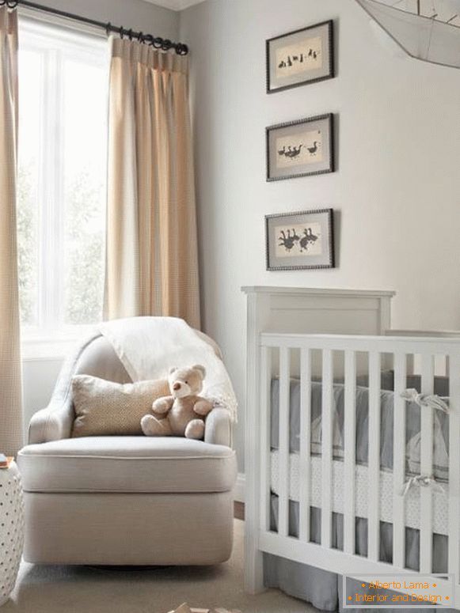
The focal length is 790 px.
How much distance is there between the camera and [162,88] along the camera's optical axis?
154 inches

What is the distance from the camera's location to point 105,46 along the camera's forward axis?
12.4ft

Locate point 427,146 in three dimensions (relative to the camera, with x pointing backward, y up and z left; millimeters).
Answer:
(-3066, 622, -770)

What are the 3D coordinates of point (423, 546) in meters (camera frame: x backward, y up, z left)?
(-2.03, -0.62, -0.50)

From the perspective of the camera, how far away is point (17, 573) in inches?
95.7

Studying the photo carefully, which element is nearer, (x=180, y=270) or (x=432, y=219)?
(x=432, y=219)

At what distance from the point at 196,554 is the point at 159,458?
1.11 feet

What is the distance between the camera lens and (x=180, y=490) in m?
2.56

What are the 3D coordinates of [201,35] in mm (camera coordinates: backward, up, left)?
(-4020, 1385, 145)

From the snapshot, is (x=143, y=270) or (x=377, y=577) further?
(x=143, y=270)

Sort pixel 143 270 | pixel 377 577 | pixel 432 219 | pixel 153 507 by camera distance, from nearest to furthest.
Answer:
1. pixel 377 577
2. pixel 153 507
3. pixel 432 219
4. pixel 143 270

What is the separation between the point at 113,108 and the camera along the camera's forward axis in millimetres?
3744

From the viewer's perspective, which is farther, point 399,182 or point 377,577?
point 399,182

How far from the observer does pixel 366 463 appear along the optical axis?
221 cm

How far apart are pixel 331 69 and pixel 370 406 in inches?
70.4

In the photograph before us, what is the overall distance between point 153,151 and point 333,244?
1.07m

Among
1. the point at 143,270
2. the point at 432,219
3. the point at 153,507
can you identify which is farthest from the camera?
the point at 143,270

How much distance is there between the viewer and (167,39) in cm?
405

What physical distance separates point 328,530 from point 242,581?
18.6 inches

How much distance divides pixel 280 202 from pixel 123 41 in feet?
3.61

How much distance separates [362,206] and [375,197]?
0.08 m

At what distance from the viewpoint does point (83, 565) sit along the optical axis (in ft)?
8.82

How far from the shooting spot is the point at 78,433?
286 cm
